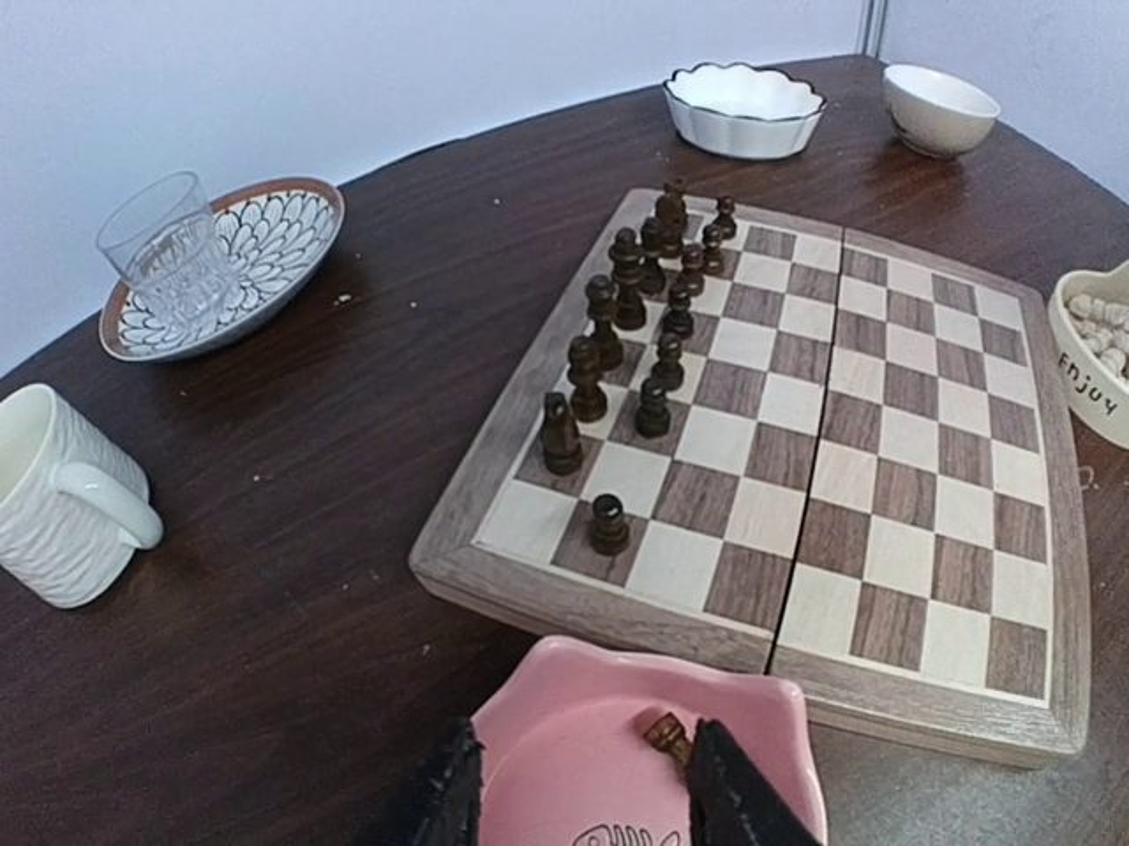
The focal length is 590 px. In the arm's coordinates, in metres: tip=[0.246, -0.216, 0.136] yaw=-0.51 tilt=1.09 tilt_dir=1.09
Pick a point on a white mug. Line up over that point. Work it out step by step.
White mug: at (76, 515)
Where the gripper would land: (605, 793)
Error right in the picture ≈ -0.255 m
Error up in the picture ≈ 0.088 m
Picture right, in the arm's axes = (cos(yaw), sin(yaw)) = (cos(-0.51), sin(-0.51)) = (0.873, -0.488)
Picture up, in the arm's axes = (-sin(yaw), cos(yaw)) = (0.488, 0.873)
Move = error right × picture right + error up × picture up = -0.255 × (0.873, -0.488) + 0.088 × (0.488, 0.873) = (-0.180, 0.201) m
Target = tip + move = (0.246, -0.216) + (-0.180, 0.201) = (0.066, -0.015) m
Length of the move = √((-0.180)² + 0.201²) = 0.270 m
Lined up before moving (within 0.02 m)? 0.270 ≥ 0.02, so no
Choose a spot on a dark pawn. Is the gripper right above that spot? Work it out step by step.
Dark pawn: at (609, 536)
Where the gripper would land: (605, 793)
Error right in the picture ≈ 0.004 m
Error up in the picture ≈ 0.089 m
Picture right, in the arm's axes = (cos(yaw), sin(yaw)) = (cos(-0.51), sin(-0.51)) = (0.873, -0.488)
Picture up, in the arm's axes = (-sin(yaw), cos(yaw)) = (0.488, 0.873)
Move = error right × picture right + error up × picture up = 0.004 × (0.873, -0.488) + 0.089 × (0.488, 0.873) = (0.047, 0.076) m
Target = tip + move = (0.246, -0.216) + (0.047, 0.076) = (0.293, -0.140) m
Length of the move = √(0.047² + 0.076²) = 0.089 m
Lined up (within 0.02 m)? 0.089 ≥ 0.02, so no
